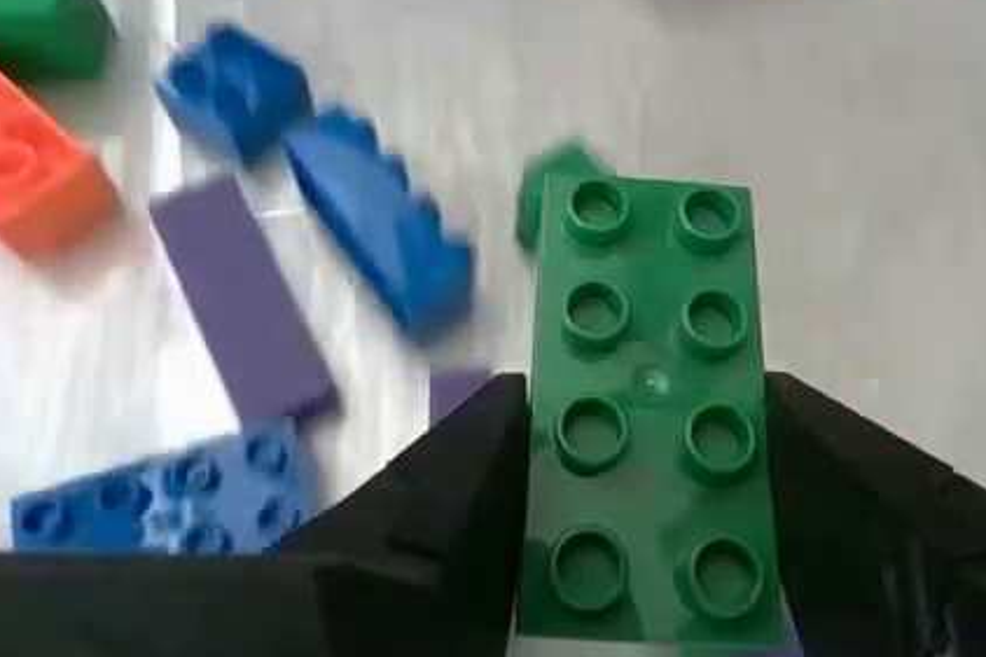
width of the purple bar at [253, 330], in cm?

Somewhere near 2.4 cm.

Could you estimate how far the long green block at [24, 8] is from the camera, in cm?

I'd say 22.1 cm.

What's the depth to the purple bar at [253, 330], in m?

0.199 m, roughly.

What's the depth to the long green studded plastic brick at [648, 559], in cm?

It's roughly 9.1 cm from the lens.

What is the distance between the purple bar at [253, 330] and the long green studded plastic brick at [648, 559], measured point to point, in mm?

approx 142 mm

